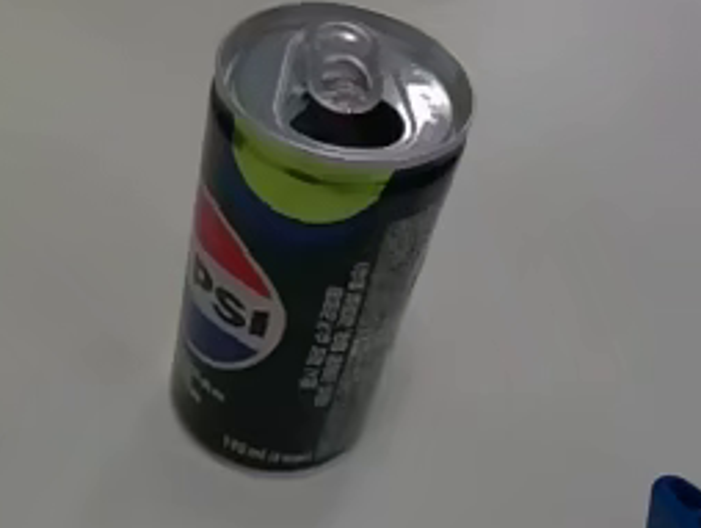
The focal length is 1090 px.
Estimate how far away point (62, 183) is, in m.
0.333
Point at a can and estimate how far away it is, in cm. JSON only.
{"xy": [324, 167], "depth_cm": 19.9}
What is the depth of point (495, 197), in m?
0.354
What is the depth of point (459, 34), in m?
0.421
